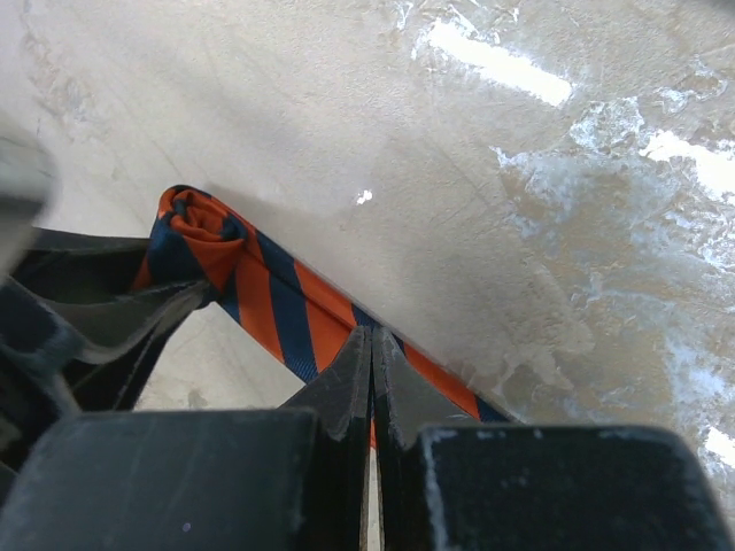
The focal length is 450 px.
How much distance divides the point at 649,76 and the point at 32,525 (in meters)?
0.164

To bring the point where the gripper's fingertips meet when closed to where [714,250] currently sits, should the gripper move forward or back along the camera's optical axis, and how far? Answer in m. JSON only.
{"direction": "back", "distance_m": 0.019}

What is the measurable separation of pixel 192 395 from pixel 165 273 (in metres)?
0.108

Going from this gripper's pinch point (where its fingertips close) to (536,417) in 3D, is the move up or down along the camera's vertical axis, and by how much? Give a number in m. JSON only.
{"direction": "down", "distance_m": 0.031}

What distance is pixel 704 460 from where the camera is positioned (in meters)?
0.140

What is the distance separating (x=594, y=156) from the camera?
142 millimetres

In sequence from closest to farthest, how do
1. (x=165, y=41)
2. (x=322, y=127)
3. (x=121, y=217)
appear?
1. (x=322, y=127)
2. (x=165, y=41)
3. (x=121, y=217)

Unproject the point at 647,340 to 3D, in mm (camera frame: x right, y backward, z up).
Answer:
(86, -143, -18)

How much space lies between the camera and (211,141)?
0.221 meters

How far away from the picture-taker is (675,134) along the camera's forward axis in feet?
0.429

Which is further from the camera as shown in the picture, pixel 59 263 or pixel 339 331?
pixel 339 331

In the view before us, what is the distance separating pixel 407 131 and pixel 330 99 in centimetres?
3.8

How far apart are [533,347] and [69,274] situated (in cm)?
16.1

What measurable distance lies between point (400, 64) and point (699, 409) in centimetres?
15.5

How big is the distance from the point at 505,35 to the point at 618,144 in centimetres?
5.2

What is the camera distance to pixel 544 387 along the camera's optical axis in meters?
0.161

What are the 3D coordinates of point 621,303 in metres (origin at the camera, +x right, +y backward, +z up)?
(0.079, -0.145, -0.007)

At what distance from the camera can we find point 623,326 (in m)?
0.146

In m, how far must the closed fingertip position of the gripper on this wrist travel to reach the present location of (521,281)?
0.057

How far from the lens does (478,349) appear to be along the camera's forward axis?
0.172 metres

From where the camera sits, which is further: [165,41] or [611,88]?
[165,41]

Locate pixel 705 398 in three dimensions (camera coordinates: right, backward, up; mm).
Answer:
(102, -138, -36)

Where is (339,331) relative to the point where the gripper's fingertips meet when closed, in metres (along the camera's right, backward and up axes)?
(-0.014, -0.042, -0.003)

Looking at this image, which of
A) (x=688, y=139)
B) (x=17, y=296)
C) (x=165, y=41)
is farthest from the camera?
(x=165, y=41)

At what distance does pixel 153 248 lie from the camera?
0.179m

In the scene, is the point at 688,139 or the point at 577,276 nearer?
the point at 688,139

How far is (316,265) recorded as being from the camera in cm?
20.2
